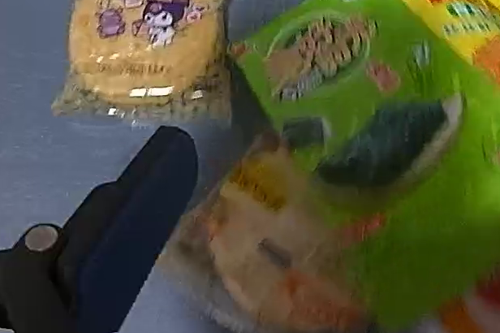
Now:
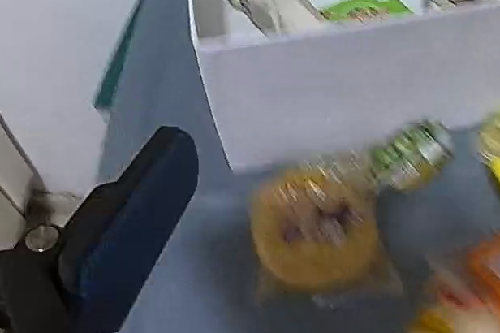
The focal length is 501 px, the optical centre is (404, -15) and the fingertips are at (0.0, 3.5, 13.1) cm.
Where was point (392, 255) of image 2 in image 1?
[231, 69]
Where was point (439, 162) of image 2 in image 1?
out of view
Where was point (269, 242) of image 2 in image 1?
[82, 32]
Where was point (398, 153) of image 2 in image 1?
out of view
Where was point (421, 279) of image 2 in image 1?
[262, 113]
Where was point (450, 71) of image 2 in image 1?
out of view
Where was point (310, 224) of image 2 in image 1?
[136, 14]
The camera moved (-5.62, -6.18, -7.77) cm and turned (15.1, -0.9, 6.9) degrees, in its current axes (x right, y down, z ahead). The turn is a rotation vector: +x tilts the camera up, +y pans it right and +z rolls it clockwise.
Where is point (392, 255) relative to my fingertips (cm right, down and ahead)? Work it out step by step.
Same point in image 1: (231, 69)
Lens distortion: large, but it has little effect on this depth
Without the rotation = (231, 69) rotated by (-15.1, 0.9, -6.9) degrees = (245, 236)
Shift in x = 245 - 392 = -147 px
Pixels from centre = 245 - 404 = -159 px
Depth = (focal length × move right - pixels from centre × move ahead) / shift = (501 × (-5.62) - (-159) × (-7.77)) / (-147) = (-2815.62 - 1235.43) / (-147) = -4051.05 / (-147) = 27.6 cm
Right of the camera ≈ -0.8 cm
Down from the camera ≈ 16.5 cm
Offset = (right, down, depth) - fingertips = (-0.8, 16.5, 27.6) - (0.0, 3.5, 13.1) = (-0.8, 13.0, 14.5) cm
Would the fingertips close on that exact spot? no
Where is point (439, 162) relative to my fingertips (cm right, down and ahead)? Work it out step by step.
Same point in image 1: out of view, so can't triangulate
Depth by eye ≈ 30.9 cm
Right of the camera ≈ 2.2 cm
Down from the camera ≈ 11.4 cm
Offset = (right, down, depth) - fingertips = (2.2, 11.4, 30.9) - (0.0, 3.5, 13.1) = (2.2, 7.9, 17.8) cm
Would the fingertips close on that exact spot? no
